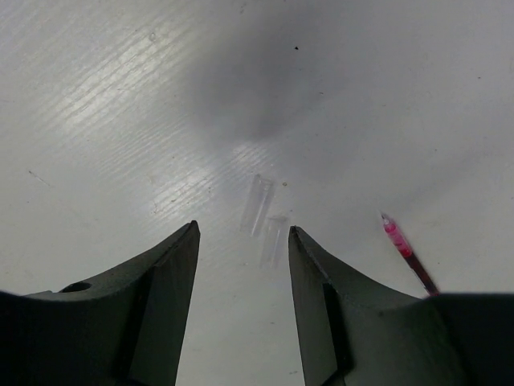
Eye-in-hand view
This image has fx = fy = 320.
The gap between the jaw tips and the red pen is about 14.9 cm.
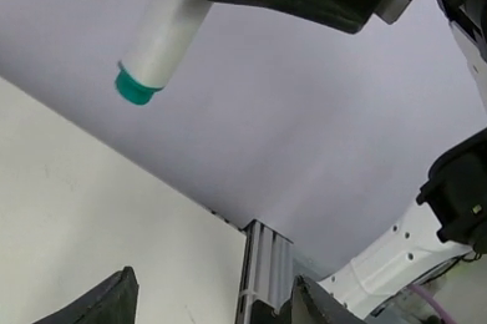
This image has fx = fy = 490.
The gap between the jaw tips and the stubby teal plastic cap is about 6.1 cm.
